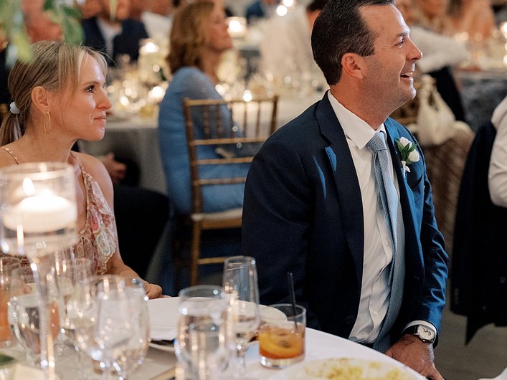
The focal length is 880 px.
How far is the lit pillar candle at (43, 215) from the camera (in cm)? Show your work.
Endpoints: (2, 221), (75, 207)
True size ≈ 11.3 cm
Size in the image = √((75 − 2)² + (221 − 207)²) = 74 px
Depth = focal length × true size / size in the image = 880 × 11.3 / 74 = 134.4 cm
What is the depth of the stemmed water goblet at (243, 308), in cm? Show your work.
Endpoints: (231, 257), (242, 376)
True size ≈ 21.3 cm
Size in the image = √((242 − 231)² + (376 − 257)²) = 120 px
Depth = focal length × true size / size in the image = 880 × 21.3 / 120 = 156.2 cm
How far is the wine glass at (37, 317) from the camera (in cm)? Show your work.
Endpoints: (35, 282), (43, 369)
True size ≈ 15.0 cm
Size in the image = √((43 − 35)² + (369 − 282)²) = 87 px
Depth = focal length × true size / size in the image = 880 × 15.0 / 87 = 151.7 cm
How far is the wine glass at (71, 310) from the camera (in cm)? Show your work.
Endpoints: (71, 254), (80, 375)
True size ≈ 21.9 cm
Size in the image = √((80 − 71)² + (375 − 254)²) = 121 px
Depth = focal length × true size / size in the image = 880 × 21.9 / 121 = 159.3 cm
